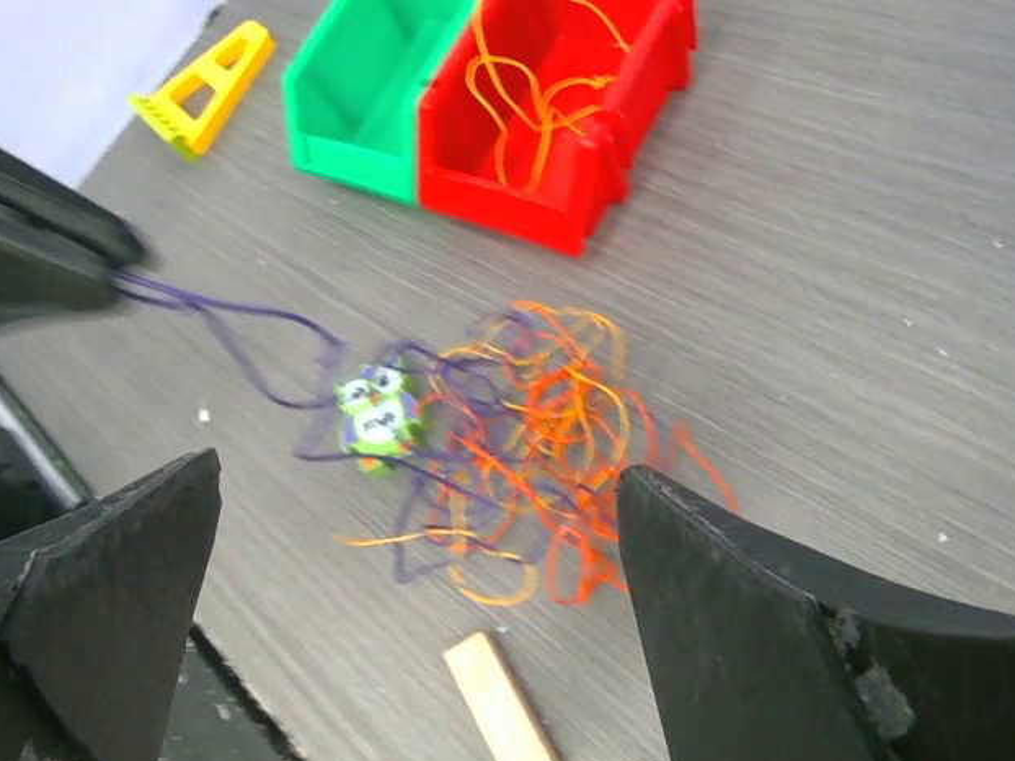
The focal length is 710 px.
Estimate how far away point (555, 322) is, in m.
0.431
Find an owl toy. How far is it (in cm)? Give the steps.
Location: (382, 425)
Opposite edges: (376, 366), (384, 470)
Size in the image = √((384 − 376)² + (470 − 366)²) = 104 px
Real size ≈ 6.7 cm
Depth = focal length × real size / size in the image = 710 × 6.7 / 104 = 45.7 cm
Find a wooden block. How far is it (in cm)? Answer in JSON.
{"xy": [508, 725], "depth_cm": 34.9}
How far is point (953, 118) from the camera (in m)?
0.378
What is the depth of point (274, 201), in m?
0.567
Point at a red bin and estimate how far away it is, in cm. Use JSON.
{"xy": [555, 36], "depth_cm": 50.1}
